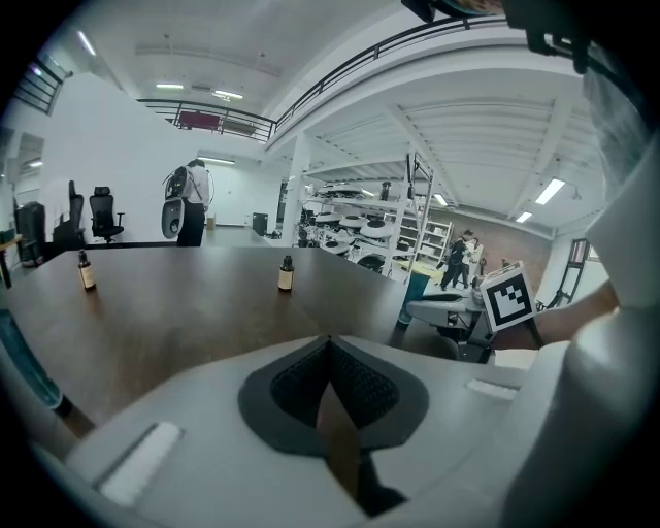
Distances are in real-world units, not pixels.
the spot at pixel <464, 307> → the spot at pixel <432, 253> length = 603 cm
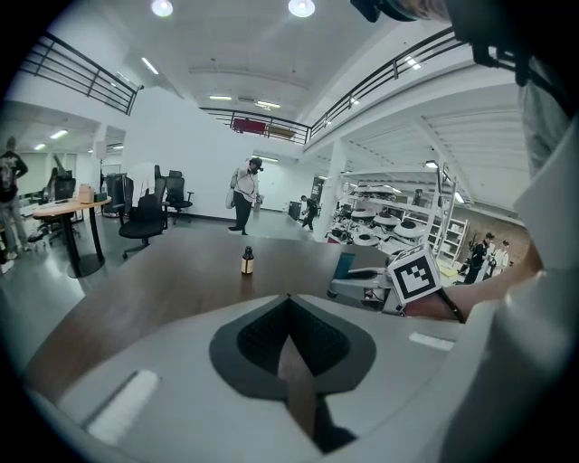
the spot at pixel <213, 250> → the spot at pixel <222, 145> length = 343 cm
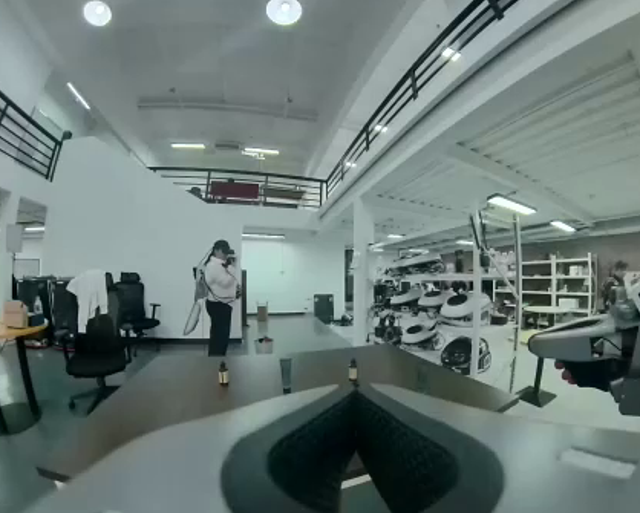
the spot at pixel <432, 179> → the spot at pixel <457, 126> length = 163 cm
